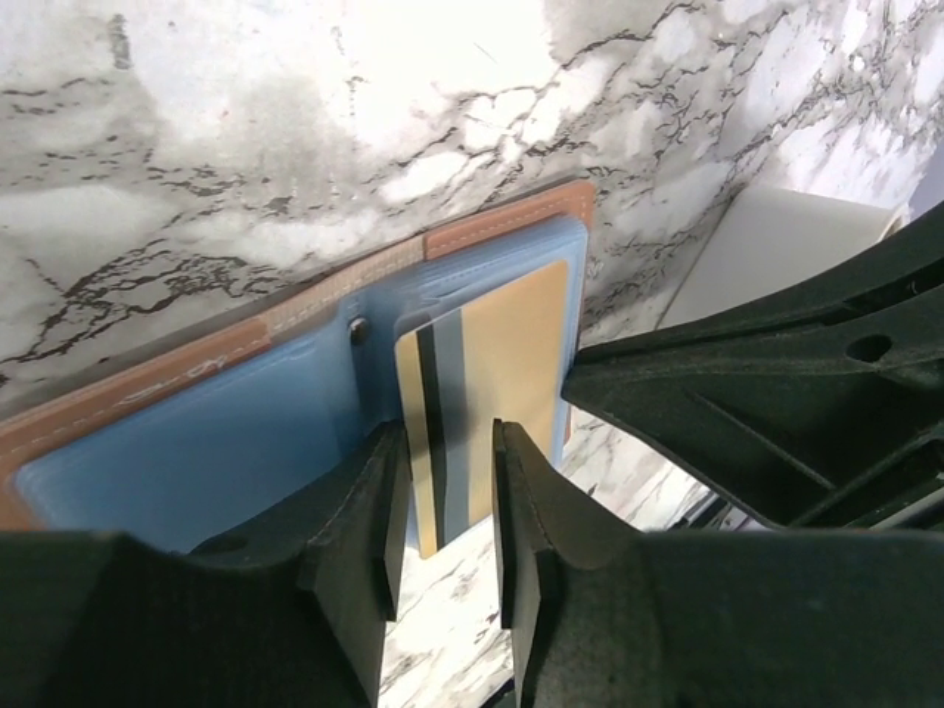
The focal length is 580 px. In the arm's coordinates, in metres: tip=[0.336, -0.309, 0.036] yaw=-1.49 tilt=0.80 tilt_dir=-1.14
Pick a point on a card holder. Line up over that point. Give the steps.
Card holder: at (201, 460)
Going straight down, the gripper lands at: (444, 430)
Gap right in the image: about -0.055 m
Gap up in the image: about 0.025 m, after correcting for the viewing angle (in raw pixels, the point is below the landing spot)
Image right, in the arm's axes = (cos(yaw), sin(yaw)) = (cos(-1.49), sin(-1.49)) = (0.081, -0.997)
Image up, in the arm's axes = (-sin(yaw), cos(yaw)) = (0.997, 0.081)
Move = gap right * image right + gap up * image up = -0.055 * (0.081, -0.997) + 0.025 * (0.997, 0.081) = (0.020, 0.057) m
Target = tip + move = (0.336, -0.309) + (0.020, 0.057) = (0.356, -0.252) m
Distance to move = sqrt(0.020^2 + 0.057^2) = 0.060 m
Lined up before the move (within 0.02 m)? 0.060 >= 0.02, so no
